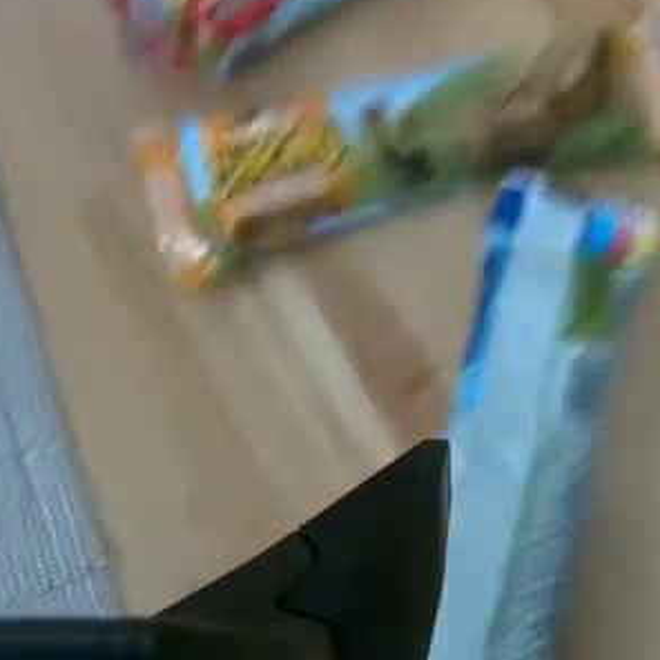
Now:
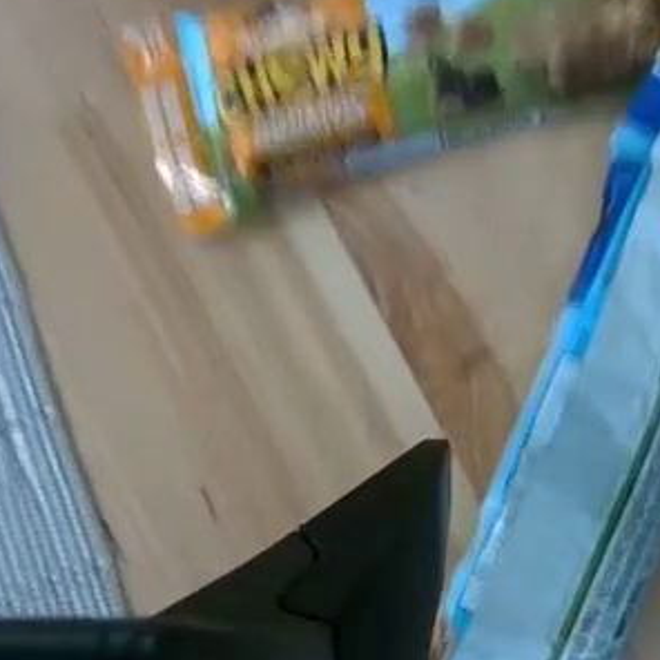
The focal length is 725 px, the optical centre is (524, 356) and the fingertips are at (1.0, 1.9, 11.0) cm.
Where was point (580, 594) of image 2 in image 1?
[502, 600]
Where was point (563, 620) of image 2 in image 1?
[491, 625]
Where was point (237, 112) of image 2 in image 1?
[225, 189]
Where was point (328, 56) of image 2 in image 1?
[298, 145]
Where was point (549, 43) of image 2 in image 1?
[471, 130]
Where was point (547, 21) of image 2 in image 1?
[468, 114]
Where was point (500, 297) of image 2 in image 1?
[439, 331]
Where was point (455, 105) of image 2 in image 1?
[398, 179]
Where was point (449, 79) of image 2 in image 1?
[392, 159]
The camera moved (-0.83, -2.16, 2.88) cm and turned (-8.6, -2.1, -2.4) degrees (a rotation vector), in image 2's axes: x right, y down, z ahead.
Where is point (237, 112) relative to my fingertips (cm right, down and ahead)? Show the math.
Match in image 1: (225, 189)
Lens distortion: small
With the camera's turn undone = (225, 189) rotated by (8.6, 2.1, 2.4) degrees = (252, 60)
Disparity in y = 60 - 112 = -52 px
Pixels from centre = 60 - 356 = -296 px
Depth = (focal length * move down - pixels from centre * move ahead) / disparity = (725 * (-2.16) - (-296) * 2.88) / (-52) = (-1566 - (-852.48)) / (-52) = -713.52 / (-52) = 13.7 cm
Right of the camera = (x - centre x) * depth / focal length = (237 - 524) * 13.7 / 725 = -5.4 cm
Down from the camera = (y - centre y) * depth / focal length = (112 - 356) * 13.7 / 725 = -4.6 cm
Offset = (right, down, depth) - fingertips = (-5.4, -4.6, 13.7) - (1.0, 1.9, 11.0) = (-6.4, -6.5, 2.7) cm
Between the fingers? no
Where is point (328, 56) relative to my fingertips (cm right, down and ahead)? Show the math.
Match in image 1: (298, 145)
Lens distortion: small
With the camera's turn undone = (298, 145) rotated by (8.6, 2.1, 2.4) degrees = (326, 14)
Disparity in y = 14 - 56 = -42 px
Pixels from centre = 14 - 356 = -342 px
Depth = (focal length * move down - pixels from centre * move ahead) / disparity = (725 * (-2.16) - (-342) * 2.88) / (-42) = (-1566 - (-984.96)) / (-42) = -581.04 / (-42) = 13.8 cm
Right of the camera = (x - centre x) * depth / focal length = (328 - 524) * 13.8 / 725 = -3.7 cm
Down from the camera = (y - centre y) * depth / focal length = (56 - 356) * 13.8 / 725 = -5.7 cm
Offset = (right, down, depth) - fingertips = (-3.7, -5.7, 13.8) - (1.0, 1.9, 11.0) = (-4.7, -7.6, 2.8) cm
Between the fingers? no
